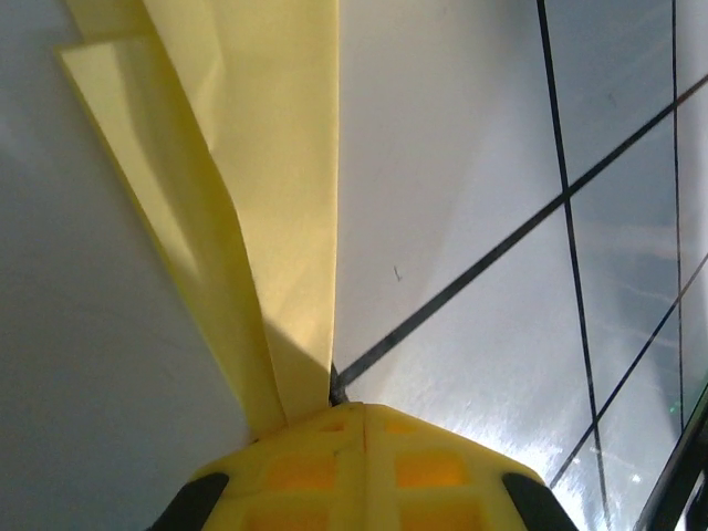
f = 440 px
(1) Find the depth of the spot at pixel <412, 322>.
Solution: Approx. 10.3 cm
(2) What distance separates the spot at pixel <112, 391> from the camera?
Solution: Approx. 6.4 cm
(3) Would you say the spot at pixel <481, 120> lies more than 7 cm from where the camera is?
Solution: Yep
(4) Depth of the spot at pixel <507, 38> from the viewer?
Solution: Approx. 11.1 cm
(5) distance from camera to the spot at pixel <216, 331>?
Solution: Approx. 7.2 cm
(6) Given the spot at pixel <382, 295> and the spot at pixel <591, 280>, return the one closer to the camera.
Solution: The spot at pixel <382, 295>
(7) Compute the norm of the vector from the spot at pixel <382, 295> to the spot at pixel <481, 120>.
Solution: Approx. 5.2 cm
